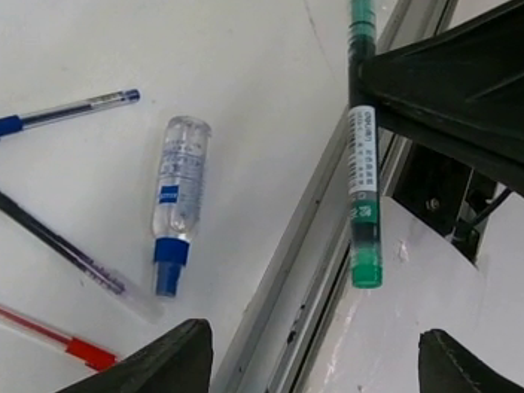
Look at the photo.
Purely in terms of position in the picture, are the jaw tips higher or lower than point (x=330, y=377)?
Higher.
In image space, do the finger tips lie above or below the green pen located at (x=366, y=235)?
Below.
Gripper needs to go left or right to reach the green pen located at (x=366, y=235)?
Right.
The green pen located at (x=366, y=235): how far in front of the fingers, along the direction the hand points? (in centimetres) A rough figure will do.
4 centimetres.
